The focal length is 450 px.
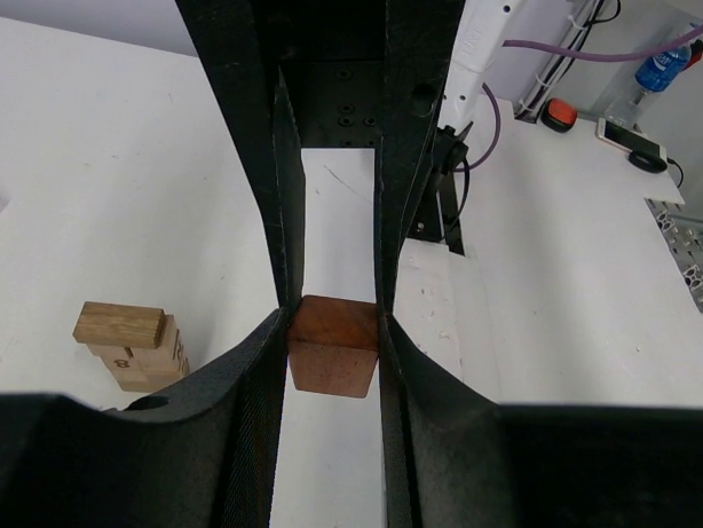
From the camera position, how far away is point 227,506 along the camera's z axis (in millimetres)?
81

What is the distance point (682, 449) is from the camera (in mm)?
31

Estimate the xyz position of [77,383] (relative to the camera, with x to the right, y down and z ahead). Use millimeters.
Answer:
(-270, 117, 436)

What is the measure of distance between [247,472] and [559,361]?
22.81 inches

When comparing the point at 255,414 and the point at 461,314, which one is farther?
the point at 461,314

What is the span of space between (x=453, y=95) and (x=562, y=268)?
0.33 m

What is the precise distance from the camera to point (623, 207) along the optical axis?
0.79 m

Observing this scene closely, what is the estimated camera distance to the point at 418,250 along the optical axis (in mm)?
621

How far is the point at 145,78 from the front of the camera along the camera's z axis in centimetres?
70.4

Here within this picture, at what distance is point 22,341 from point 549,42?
90.6 cm

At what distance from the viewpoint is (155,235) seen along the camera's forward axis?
1.799 ft

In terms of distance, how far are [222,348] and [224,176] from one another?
25.7cm

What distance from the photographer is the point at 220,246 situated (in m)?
0.56

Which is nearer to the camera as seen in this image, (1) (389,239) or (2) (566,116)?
(1) (389,239)

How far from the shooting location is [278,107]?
13.3 cm

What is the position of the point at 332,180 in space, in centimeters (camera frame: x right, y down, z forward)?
(-2.8, -12.4, 66.8)

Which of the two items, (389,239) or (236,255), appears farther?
(236,255)

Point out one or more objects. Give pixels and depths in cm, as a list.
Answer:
- block (333,347): 13.8 cm
